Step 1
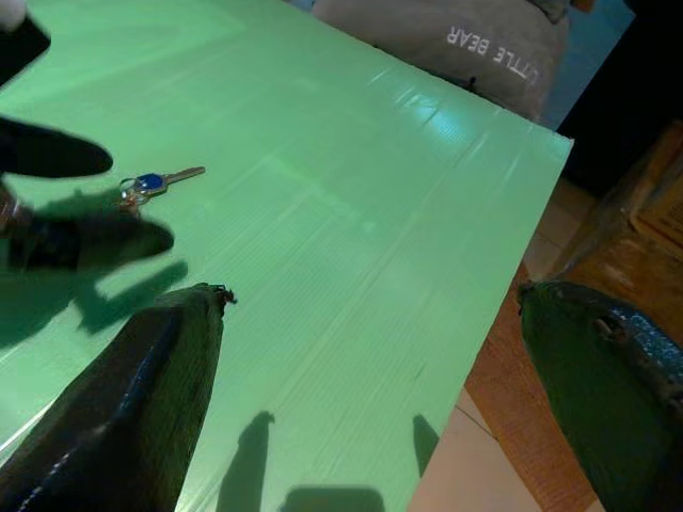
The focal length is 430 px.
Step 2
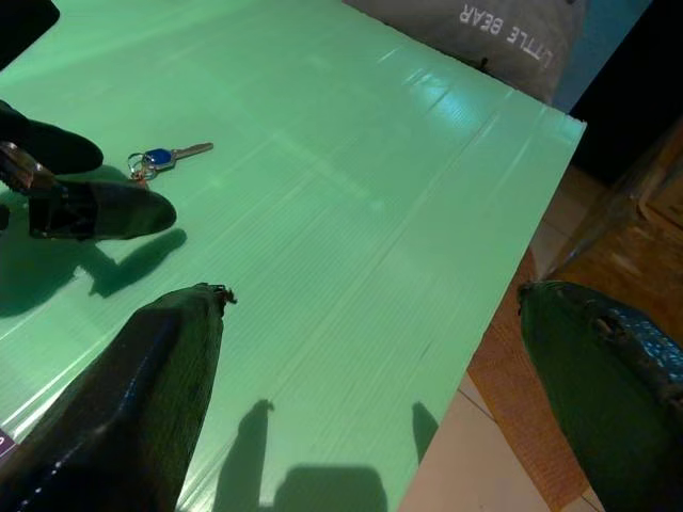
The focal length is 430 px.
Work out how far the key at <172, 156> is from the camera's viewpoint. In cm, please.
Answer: 27.9 centimetres.
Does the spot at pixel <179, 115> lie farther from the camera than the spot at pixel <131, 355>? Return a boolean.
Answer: True
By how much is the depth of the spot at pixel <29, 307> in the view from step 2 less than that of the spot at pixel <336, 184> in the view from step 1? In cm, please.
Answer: 11.0 centimetres.
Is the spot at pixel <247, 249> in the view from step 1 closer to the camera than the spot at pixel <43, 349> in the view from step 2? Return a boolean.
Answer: False
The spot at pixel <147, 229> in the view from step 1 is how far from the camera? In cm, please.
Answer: 22.5 centimetres.
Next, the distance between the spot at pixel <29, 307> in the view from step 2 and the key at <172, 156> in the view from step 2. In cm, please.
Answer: 12.1 centimetres.
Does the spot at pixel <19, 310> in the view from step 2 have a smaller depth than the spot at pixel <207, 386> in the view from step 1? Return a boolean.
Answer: False
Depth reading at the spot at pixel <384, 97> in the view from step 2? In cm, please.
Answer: 37.6 centimetres.
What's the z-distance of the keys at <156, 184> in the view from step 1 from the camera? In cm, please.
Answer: 27.6 centimetres.
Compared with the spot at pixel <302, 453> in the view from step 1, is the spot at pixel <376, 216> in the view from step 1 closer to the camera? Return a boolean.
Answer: False
